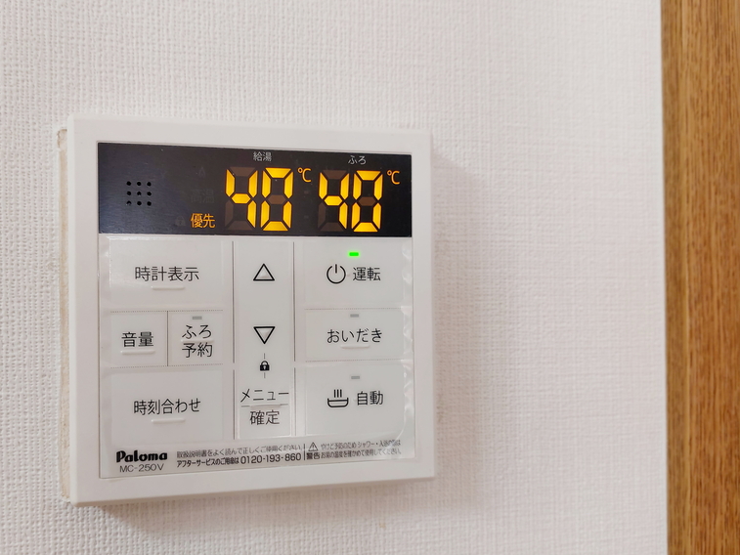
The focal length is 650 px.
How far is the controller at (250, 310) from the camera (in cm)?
22.0
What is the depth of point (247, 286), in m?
0.210
